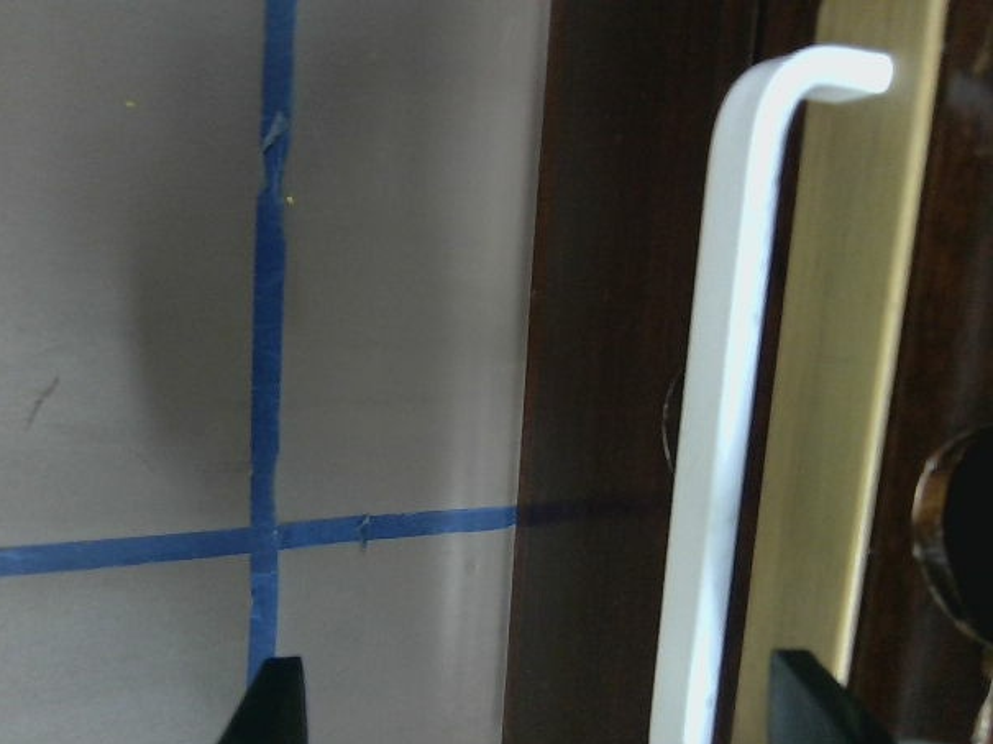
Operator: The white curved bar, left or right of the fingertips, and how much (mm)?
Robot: Right 41 millimeters
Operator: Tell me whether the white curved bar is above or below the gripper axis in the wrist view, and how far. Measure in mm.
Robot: Up 114 millimeters
